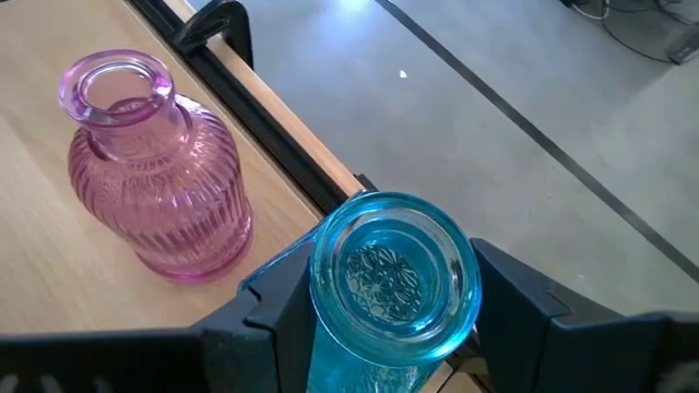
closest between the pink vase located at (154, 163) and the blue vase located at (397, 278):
The blue vase.
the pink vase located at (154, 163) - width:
58 millimeters.
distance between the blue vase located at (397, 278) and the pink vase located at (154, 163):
91 millimeters.
